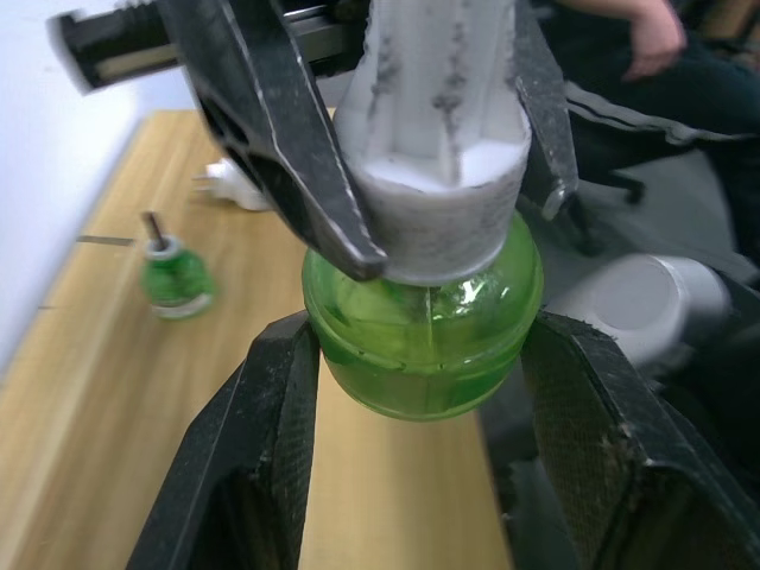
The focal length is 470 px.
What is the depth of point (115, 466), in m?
0.25
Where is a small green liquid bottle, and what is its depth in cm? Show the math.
Position in the image: (418, 353)
Endpoints: (322, 344), (538, 304)
Apparent size = √((538 - 322)² + (344 - 304)²) = 220 px
True size ≈ 3.7 cm
Distance from the camera = focal length · true size / apparent size = 470 · 3.7 / 220 = 7.9 cm
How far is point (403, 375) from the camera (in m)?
0.08
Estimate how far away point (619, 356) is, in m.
0.07
